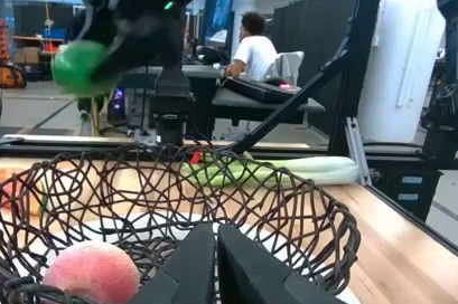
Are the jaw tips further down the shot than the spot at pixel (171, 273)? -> Nope.
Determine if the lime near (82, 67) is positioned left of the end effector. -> Yep.
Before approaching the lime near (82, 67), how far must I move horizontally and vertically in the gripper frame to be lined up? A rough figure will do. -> Move 13 centimeters left and 3 centimeters up.
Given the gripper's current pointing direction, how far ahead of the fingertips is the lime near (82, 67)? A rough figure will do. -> Roughly 33 centimeters ahead of the tips.
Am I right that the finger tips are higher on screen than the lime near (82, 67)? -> Nope.
